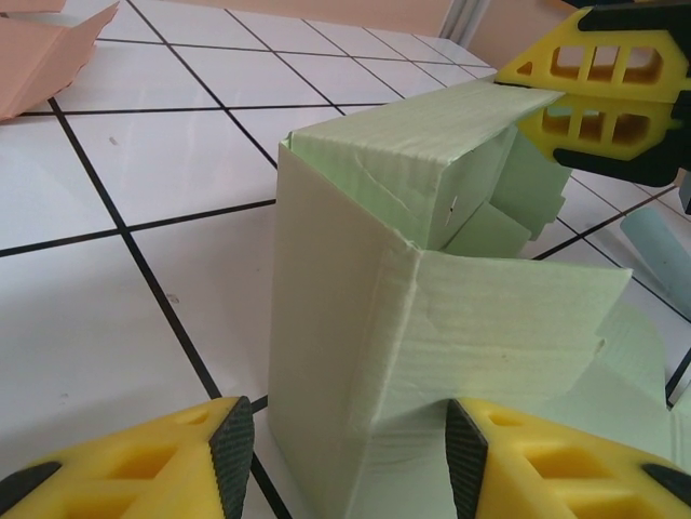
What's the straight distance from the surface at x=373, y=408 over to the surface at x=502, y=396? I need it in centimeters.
2.9
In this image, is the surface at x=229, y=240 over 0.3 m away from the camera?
no
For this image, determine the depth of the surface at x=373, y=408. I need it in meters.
0.086
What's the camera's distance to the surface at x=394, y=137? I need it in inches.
3.4
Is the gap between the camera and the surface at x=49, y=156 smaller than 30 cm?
yes
